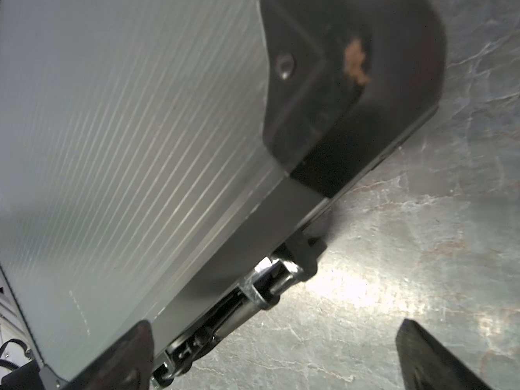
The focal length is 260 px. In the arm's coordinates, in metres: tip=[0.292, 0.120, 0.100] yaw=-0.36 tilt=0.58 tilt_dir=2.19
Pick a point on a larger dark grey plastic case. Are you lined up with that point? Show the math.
Larger dark grey plastic case: at (124, 131)
Going straight down, the gripper lands at: (341, 251)
Error right in the image ≈ -0.066 m
Error up in the image ≈ 0.069 m
Image right, in the arm's axes = (cos(yaw), sin(yaw)) = (cos(-0.36), sin(-0.36)) = (0.936, -0.352)
Image up, in the arm's axes = (-sin(yaw), cos(yaw)) = (0.352, 0.936)
Move = error right × image right + error up × image up = -0.066 × (0.936, -0.352) + 0.069 × (0.352, 0.936) = (-0.037, 0.088) m
Goal = tip + move = (0.292, 0.120) + (-0.037, 0.088) = (0.255, 0.208) m
Length of the move = √((-0.037)² + 0.088²) = 0.095 m
Lined up (within 0.02 m)? 0.095 ≥ 0.02, so no
